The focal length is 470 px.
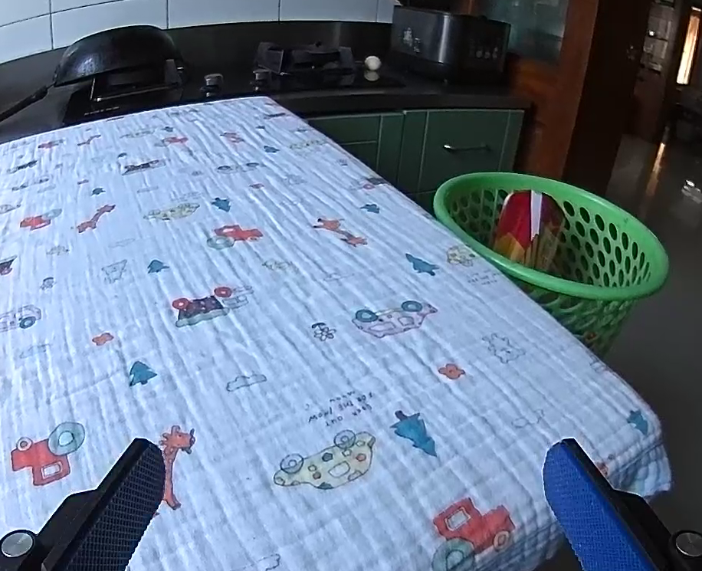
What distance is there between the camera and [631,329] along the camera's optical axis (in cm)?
158.7

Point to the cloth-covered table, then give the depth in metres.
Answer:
(198,314), 0.285 metres

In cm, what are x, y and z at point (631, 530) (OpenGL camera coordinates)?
(5.2, -4.4, -6.7)

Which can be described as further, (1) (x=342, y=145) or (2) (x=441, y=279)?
(1) (x=342, y=145)

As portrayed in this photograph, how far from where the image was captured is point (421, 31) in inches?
43.39

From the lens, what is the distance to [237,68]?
3.742 ft

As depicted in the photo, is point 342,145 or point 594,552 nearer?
point 594,552

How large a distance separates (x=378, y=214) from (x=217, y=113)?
1.350 ft

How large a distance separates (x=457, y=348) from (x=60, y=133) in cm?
68.9

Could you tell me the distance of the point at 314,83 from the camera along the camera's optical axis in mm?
981

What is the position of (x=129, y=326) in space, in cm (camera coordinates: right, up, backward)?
(-13.8, -2.4, -27.2)

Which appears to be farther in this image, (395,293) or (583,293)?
(583,293)

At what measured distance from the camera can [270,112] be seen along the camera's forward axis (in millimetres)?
691

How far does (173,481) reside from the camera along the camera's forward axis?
0.19 metres

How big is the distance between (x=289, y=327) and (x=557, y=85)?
1.13 m

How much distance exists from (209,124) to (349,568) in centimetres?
61.9

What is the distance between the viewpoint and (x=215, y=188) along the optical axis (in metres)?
0.45

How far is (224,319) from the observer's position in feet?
0.93
